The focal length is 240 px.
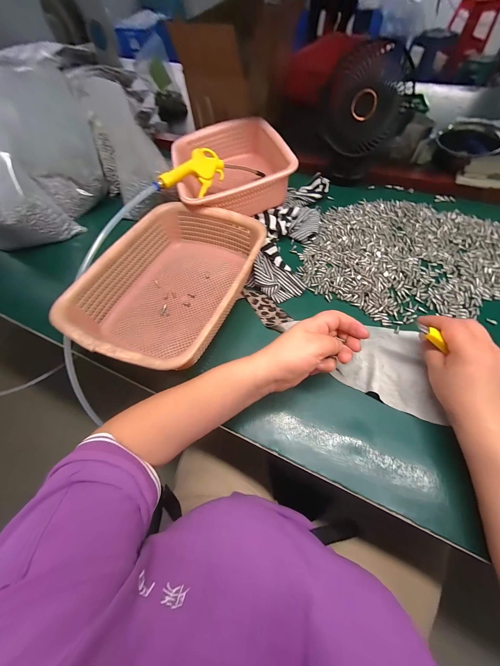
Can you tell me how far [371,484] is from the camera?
0.27m

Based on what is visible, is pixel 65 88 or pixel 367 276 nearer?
pixel 367 276

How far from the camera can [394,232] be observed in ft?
1.50

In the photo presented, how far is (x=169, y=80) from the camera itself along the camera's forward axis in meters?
0.76

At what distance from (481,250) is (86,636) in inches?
25.79

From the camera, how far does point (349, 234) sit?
45.5cm

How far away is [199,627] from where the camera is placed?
0.517 feet

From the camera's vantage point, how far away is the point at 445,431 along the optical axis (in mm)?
275

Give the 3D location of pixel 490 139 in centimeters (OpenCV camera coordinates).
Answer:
(49.2, -39.7, 48.7)

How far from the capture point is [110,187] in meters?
0.58

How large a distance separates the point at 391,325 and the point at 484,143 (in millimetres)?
479

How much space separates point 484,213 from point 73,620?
769 mm

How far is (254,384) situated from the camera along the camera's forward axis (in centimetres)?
24.3

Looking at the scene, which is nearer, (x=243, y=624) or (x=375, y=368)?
(x=243, y=624)

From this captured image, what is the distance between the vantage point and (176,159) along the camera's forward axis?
51.8cm

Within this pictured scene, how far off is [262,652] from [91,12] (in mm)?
1334

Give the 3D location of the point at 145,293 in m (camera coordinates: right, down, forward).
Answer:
(-0.183, -0.069, 0.417)

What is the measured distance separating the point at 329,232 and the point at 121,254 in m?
0.37

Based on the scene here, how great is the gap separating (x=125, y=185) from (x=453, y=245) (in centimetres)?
64.8

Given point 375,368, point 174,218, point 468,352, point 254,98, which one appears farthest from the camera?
point 254,98

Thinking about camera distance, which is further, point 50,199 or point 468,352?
point 50,199

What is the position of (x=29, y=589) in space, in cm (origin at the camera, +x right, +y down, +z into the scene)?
(-12.6, 14.7, 13.6)

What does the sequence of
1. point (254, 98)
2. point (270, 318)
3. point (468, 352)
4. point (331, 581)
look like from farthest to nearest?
point (254, 98) → point (270, 318) → point (468, 352) → point (331, 581)
